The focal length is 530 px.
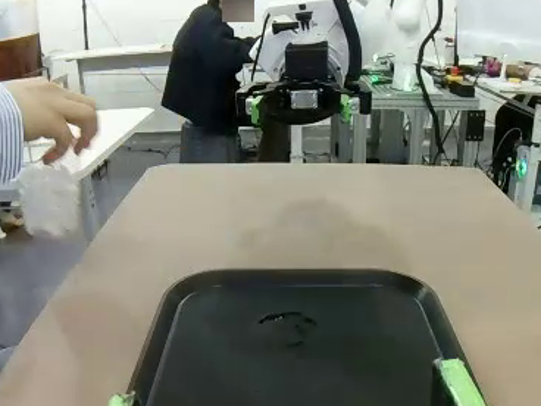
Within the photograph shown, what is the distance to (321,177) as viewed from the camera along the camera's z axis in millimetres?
866

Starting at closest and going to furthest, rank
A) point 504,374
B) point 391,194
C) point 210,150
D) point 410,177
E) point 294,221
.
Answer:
point 504,374 < point 294,221 < point 391,194 < point 410,177 < point 210,150

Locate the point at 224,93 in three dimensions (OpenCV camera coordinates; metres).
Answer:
(-0.226, -0.535, 2.540)

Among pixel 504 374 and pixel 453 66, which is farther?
pixel 453 66

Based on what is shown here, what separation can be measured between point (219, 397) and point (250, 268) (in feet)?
0.690

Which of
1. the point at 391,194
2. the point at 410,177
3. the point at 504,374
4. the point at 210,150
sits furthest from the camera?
the point at 210,150

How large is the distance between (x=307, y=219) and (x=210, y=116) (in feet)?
6.430

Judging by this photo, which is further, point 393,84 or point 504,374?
point 393,84

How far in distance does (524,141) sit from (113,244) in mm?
2734

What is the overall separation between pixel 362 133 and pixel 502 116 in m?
1.016

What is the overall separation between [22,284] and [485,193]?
2.114 metres

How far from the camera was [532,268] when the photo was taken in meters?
0.580

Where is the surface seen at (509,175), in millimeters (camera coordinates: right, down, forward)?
(1419, -180, 2942)

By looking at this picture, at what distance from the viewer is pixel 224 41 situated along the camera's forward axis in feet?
7.912

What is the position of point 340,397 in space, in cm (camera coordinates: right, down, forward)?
(5.4, 15.0, 38.9)

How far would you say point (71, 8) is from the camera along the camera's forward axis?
385.7cm

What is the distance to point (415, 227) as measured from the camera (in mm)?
685

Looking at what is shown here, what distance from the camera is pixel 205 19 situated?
95.52 inches

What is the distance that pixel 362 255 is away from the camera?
614 mm

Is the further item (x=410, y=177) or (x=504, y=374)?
(x=410, y=177)

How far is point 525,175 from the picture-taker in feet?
8.648

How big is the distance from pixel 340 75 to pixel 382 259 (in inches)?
9.32

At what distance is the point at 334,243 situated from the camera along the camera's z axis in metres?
0.641
